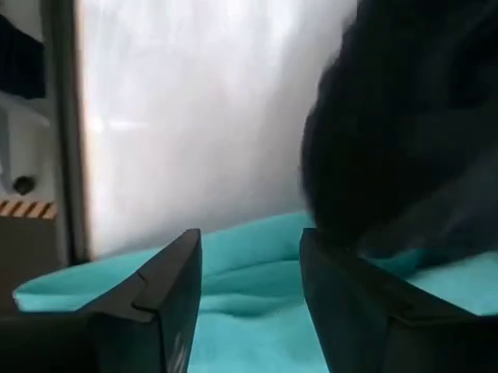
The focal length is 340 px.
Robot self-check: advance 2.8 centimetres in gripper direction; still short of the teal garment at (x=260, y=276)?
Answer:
yep
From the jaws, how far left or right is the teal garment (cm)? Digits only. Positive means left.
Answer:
-1.0
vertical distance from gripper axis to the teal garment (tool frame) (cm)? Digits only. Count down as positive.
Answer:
+3.9
